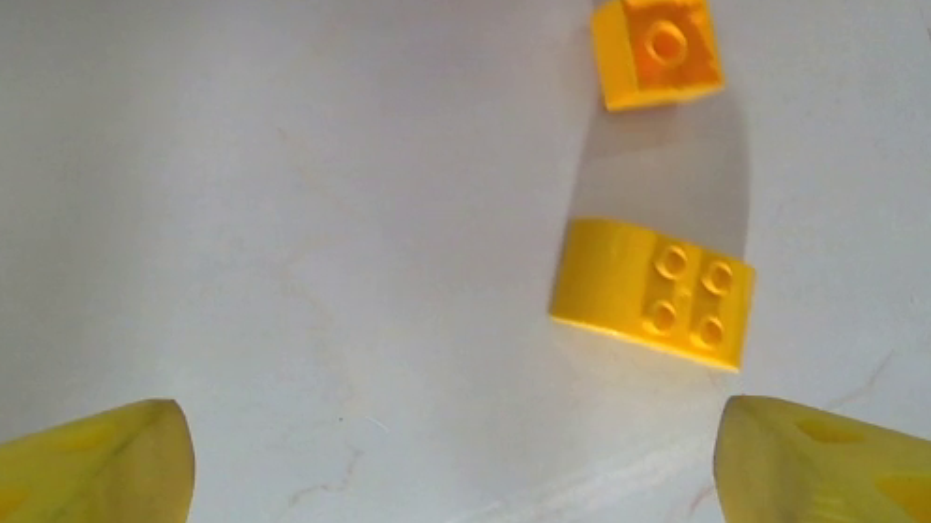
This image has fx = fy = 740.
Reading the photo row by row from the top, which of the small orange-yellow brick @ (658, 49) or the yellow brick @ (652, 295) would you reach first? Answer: The small orange-yellow brick
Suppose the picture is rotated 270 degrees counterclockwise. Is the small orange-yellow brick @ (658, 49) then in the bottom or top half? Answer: Bottom
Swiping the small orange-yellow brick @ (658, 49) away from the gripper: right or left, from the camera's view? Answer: Right
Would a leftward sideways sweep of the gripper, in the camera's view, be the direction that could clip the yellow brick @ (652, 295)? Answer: No
